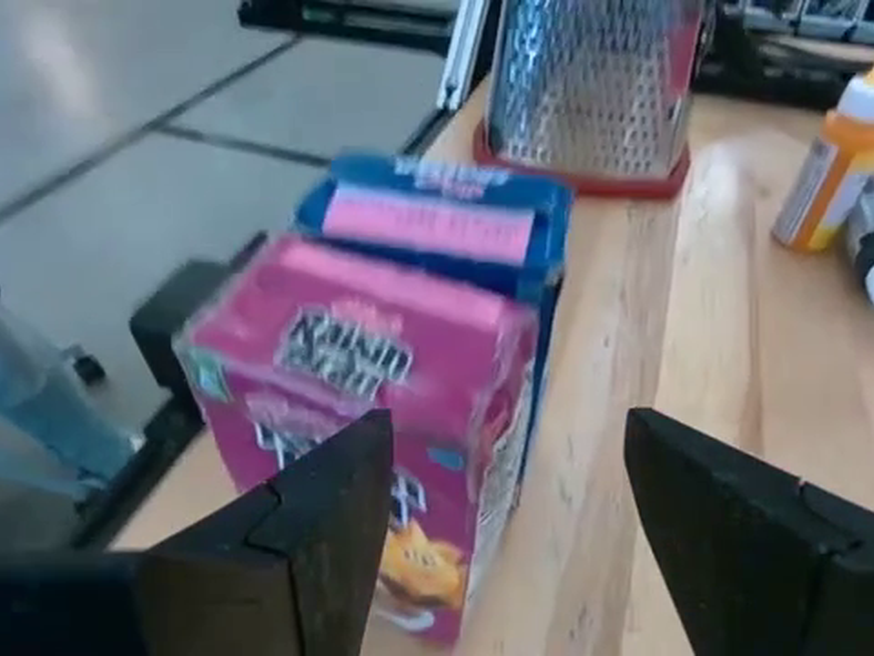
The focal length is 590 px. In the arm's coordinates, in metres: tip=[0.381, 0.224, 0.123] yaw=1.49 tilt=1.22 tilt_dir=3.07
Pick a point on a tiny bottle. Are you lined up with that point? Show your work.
Tiny bottle: at (851, 148)
Where the gripper would land, going straight down: (502, 498)
Error right in the image ≈ 0.199 m
Error up in the image ≈ 0.227 m
Image right, in the arm's axes = (cos(yaw), sin(yaw)) = (cos(1.49), sin(1.49)) = (0.081, 0.997)
Image up, in the arm's axes = (-sin(yaw), cos(yaw)) = (-0.997, 0.081)
Move = error right × image right + error up × image up = 0.199 × (0.081, 0.997) + 0.227 × (-0.997, 0.081) = (-0.210, 0.217) m
Target = tip + move = (0.381, 0.224) + (-0.210, 0.217) = (0.171, 0.441) m
Distance to move = √((-0.210)² + 0.217²) = 0.302 m
Lined up (within 0.02 m)? 0.302 ≥ 0.02, so no
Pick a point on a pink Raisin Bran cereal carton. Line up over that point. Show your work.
Pink Raisin Bran cereal carton: at (335, 336)
Where the gripper would land, going straight down: (502, 498)
Error right in the image ≈ -0.035 m
Error up in the image ≈ 0.024 m
Image right, in the arm's axes = (cos(yaw), sin(yaw)) = (cos(1.49), sin(1.49)) = (0.081, 0.997)
Image up, in the arm's axes = (-sin(yaw), cos(yaw)) = (-0.997, 0.081)
Move = error right × image right + error up × image up = -0.035 × (0.081, 0.997) + 0.024 × (-0.997, 0.081) = (-0.027, -0.033) m
Target = tip + move = (0.381, 0.224) + (-0.027, -0.033) = (0.354, 0.191) m
Distance to move = √((-0.027)² + (-0.033)²) = 0.043 m
Lined up to begin with (within 0.02 m)? 0.043 ≥ 0.02, so no
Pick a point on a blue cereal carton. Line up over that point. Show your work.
Blue cereal carton: at (470, 221)
Where the gripper would land, going straight down: (502, 498)
Error right in the image ≈ -0.006 m
Error up in the image ≈ 0.058 m
Image right, in the arm's axes = (cos(yaw), sin(yaw)) = (cos(1.49), sin(1.49)) = (0.081, 0.997)
Image up, in the arm's axes = (-sin(yaw), cos(yaw)) = (-0.997, 0.081)
Move = error right × image right + error up × image up = -0.006 × (0.081, 0.997) + 0.058 × (-0.997, 0.081) = (-0.058, -0.001) m
Target = tip + move = (0.381, 0.224) + (-0.058, -0.001) = (0.323, 0.223) m
Distance to move = √((-0.058)² + (-0.001)²) = 0.058 m
Lined up to begin with (within 0.02 m)? 0.058 ≥ 0.02, so no
